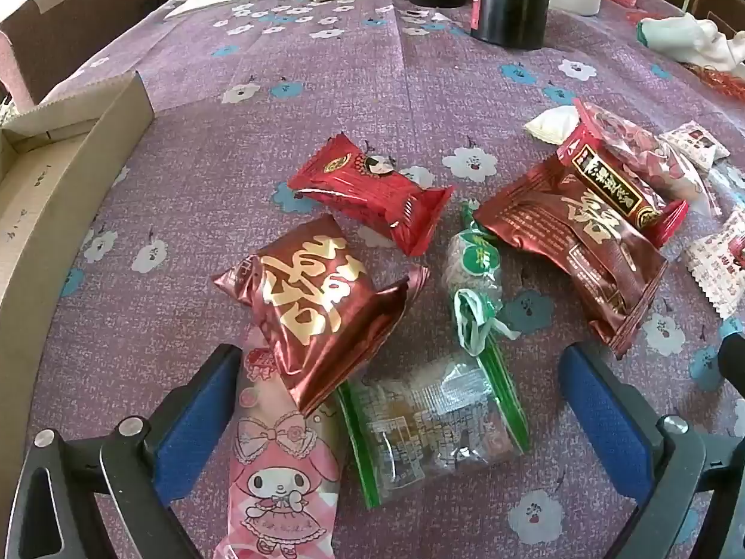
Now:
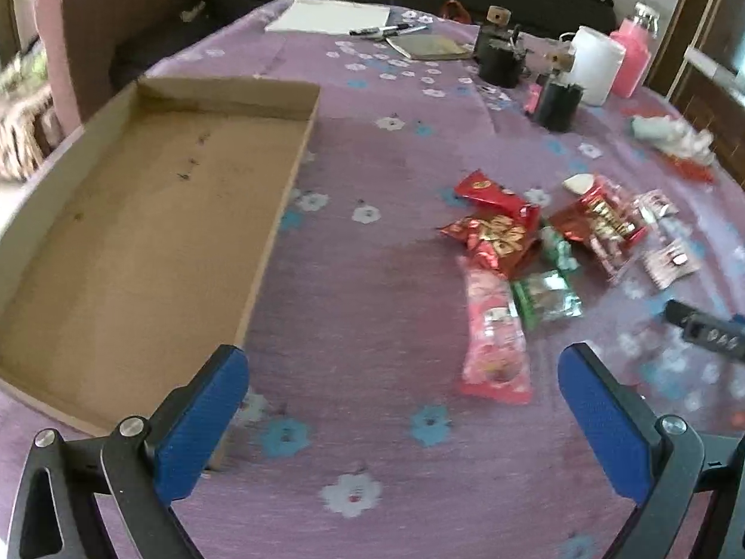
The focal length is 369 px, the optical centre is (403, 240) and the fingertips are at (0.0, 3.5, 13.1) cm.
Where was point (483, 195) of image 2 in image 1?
[335, 184]
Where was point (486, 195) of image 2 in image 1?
[338, 183]
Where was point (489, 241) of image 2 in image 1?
[281, 307]
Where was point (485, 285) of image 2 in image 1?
[263, 413]
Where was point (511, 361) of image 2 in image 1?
out of view
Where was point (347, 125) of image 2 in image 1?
[185, 113]
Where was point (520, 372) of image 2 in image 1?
out of view
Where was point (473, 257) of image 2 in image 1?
[263, 333]
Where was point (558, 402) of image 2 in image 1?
out of view
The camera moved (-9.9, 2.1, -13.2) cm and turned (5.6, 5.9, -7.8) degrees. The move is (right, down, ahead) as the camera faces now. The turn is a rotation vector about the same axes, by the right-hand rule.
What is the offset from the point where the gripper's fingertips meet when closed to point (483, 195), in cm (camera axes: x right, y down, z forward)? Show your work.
Same point in image 1: (335, 184)
Lens distortion: small
With the camera's turn undone = (335, 184) rotated by (-5.6, -5.9, 7.8) degrees = (302, 208)
Parallax in x = 302 - 483 = -181 px
Pixels from centre = 302 - 403 = -101 px
Depth = (focal length * move right - pixels from centre * move ahead) / parallax = (369 * (-9.9) - (-101) * (-13.2)) / (-181) = (-3653.1 - 1333.2) / (-181) = -4986.3 / (-181) = 27.5 cm
Right of the camera = (x - centre x) * depth / focal length = (483 - 403) * 27.5 / 369 = 6.0 cm
Down from the camera = (y - centre y) * depth / focal length = (195 - 240) * 27.5 / 369 = -3.4 cm
From the fingertips = (right, down, depth) - fingertips = (6.0, -3.4, 27.5) - (0.0, 3.5, 13.1) = (6.0, -6.9, 14.4) cm
Between the fingers? no
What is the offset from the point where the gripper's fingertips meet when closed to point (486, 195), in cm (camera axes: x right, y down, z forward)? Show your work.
Same point in image 1: (338, 183)
Lens distortion: small
With the camera's turn undone = (338, 183) rotated by (-5.6, -5.9, 7.8) degrees = (305, 208)
Parallax in x = 305 - 486 = -181 px
Pixels from centre = 305 - 403 = -98 px
Depth = (focal length * move right - pixels from centre * move ahead) / parallax = (369 * (-9.9) - (-98) * (-13.2)) / (-181) = (-3653.1 - 1293.6) / (-181) = -4946.7 / (-181) = 27.3 cm
Right of the camera ≈ 6.3 cm
Down from the camera ≈ -3.4 cm
From the fingertips = (right, down, depth) - fingertips = (6.3, -3.4, 27.3) - (0.0, 3.5, 13.1) = (6.3, -6.9, 14.2) cm
Between the fingers? no
